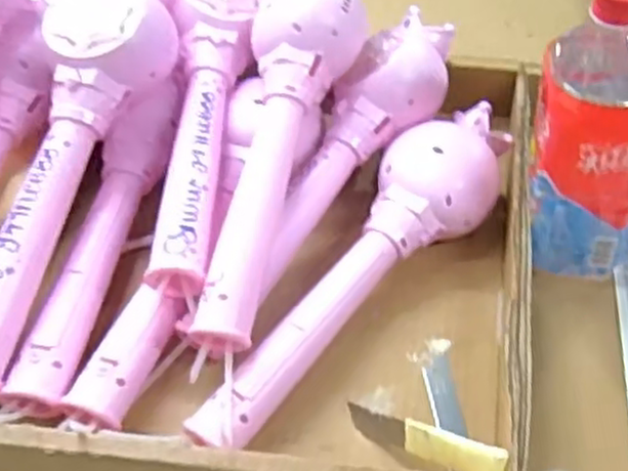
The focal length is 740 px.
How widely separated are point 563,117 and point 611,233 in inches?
4.19

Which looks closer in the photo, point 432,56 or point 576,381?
point 576,381

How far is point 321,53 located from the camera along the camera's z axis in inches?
20.68

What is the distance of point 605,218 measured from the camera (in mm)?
472

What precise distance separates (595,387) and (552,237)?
0.105 metres

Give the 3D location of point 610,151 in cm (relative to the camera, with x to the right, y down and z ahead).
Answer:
(18.0, -5.1, 43.1)

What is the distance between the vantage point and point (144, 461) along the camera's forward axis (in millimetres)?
420

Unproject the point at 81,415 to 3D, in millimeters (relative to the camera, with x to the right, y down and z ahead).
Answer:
(-132, 103, 467)

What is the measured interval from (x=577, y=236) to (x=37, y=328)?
0.350 metres

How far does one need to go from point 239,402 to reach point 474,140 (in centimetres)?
24.4

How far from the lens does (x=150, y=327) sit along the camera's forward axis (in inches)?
19.00

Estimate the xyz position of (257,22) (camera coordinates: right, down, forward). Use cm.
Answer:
(-4.1, -16.0, 56.0)

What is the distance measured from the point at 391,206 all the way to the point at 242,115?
0.449 feet

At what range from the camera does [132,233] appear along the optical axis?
55.5 cm

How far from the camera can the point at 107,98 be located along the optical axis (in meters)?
0.530

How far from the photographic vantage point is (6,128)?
563mm

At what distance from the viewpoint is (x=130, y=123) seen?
0.571 metres

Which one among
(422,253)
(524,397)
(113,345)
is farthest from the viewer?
(422,253)

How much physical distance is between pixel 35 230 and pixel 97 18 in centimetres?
15.3

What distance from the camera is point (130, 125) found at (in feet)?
1.872

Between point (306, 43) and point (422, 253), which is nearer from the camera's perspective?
point (306, 43)

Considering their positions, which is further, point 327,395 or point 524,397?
point 327,395

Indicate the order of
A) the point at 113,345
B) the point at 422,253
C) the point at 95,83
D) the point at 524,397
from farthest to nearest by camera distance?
the point at 422,253 > the point at 95,83 > the point at 113,345 > the point at 524,397
